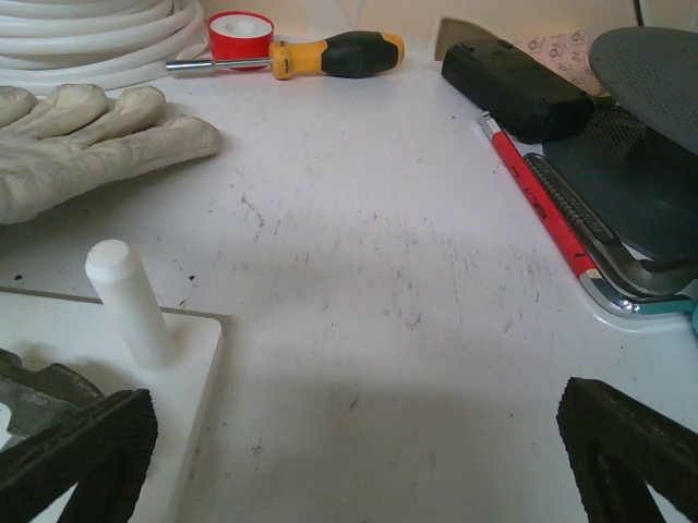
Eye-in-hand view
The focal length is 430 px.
In the photo, the white base plate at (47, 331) is found to the left of the gripper.
In the photo, the work glove is found to the left of the gripper.
The axial distance from the jaws to the work glove is 12.0 cm.
The screwdriver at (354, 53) lies roughly 29.5 cm from the fingertips.
The axial distance from the jaws to the white base plate is 5.7 cm.
